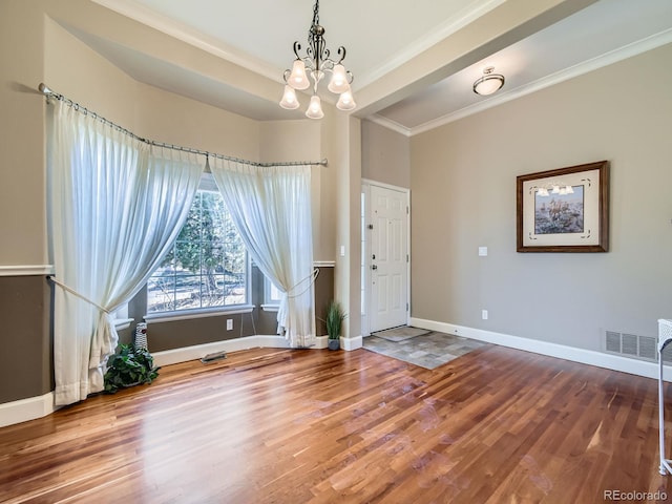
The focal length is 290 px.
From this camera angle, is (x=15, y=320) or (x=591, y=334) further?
(x=591, y=334)

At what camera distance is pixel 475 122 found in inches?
156

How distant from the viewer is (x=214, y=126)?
3.33 metres

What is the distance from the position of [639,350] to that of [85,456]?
4507mm

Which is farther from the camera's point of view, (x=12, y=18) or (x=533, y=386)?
(x=533, y=386)

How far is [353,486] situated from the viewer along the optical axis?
147 centimetres

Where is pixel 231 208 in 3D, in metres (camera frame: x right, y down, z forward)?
(-1.18, -0.49, 3.29)

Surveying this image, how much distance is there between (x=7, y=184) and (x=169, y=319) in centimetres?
169

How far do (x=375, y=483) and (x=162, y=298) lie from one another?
2.71 meters

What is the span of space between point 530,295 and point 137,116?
186 inches

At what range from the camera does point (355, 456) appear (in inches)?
66.7

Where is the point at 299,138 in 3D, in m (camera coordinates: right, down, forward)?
(-0.45, -1.42, 3.62)

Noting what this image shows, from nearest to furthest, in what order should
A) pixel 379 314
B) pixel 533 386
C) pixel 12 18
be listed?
pixel 12 18
pixel 533 386
pixel 379 314

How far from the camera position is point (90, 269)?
234 cm

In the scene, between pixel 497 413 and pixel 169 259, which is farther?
pixel 169 259

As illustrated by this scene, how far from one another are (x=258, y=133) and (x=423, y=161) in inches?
98.8

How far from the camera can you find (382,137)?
4.31 metres

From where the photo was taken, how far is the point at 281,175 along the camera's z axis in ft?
11.6

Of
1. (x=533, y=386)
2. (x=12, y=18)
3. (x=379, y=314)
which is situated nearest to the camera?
(x=12, y=18)

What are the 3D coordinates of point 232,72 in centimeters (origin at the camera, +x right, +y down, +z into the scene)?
(-103, -179, 291)

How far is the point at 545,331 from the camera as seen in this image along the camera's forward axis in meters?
3.38

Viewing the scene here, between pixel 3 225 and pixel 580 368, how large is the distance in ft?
16.6

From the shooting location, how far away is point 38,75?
2.06 meters
